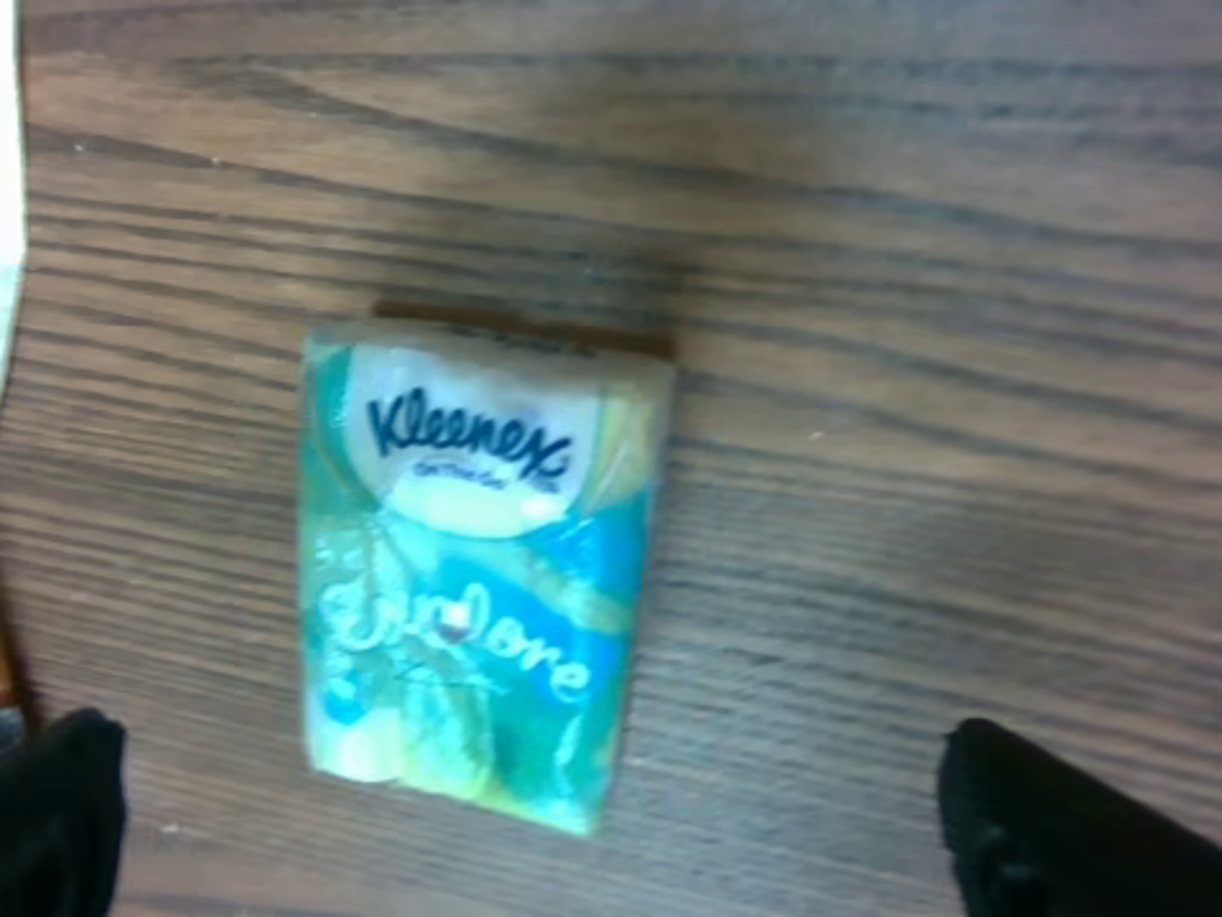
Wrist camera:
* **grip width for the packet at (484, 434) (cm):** 5.1
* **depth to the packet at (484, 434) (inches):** 4.4
